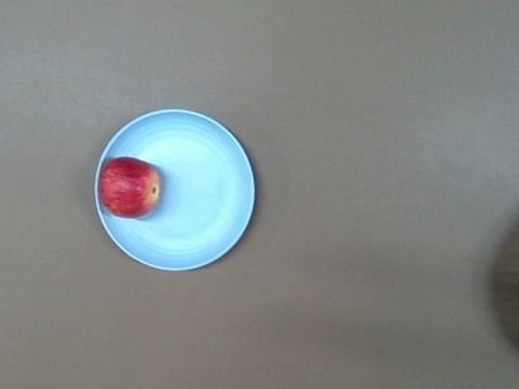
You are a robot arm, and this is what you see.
breadth of the apple	7cm
distance between the apple near x=130, y=187 and the blue plate near x=200, y=196	10cm
